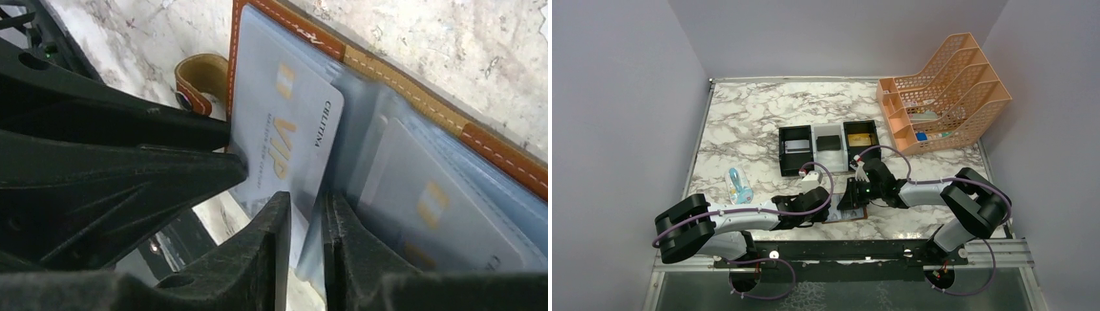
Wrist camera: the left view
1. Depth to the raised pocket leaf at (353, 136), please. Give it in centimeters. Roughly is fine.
13cm.
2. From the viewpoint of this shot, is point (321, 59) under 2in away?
Nope.
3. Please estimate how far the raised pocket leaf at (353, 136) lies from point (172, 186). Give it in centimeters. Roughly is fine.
8cm.
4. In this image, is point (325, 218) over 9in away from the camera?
Nope.
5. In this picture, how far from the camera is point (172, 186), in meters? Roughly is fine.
0.17m.
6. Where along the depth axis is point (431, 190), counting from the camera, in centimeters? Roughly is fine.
11cm.
